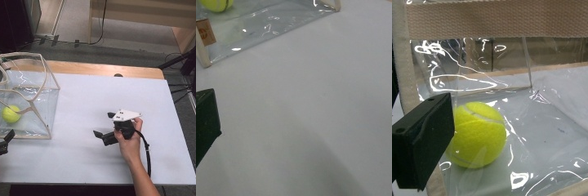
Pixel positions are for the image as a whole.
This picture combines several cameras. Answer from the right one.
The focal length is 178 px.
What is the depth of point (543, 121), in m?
0.284
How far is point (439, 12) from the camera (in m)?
0.116
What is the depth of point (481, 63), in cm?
48.0
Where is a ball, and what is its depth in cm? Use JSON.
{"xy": [478, 135], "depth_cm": 17.8}
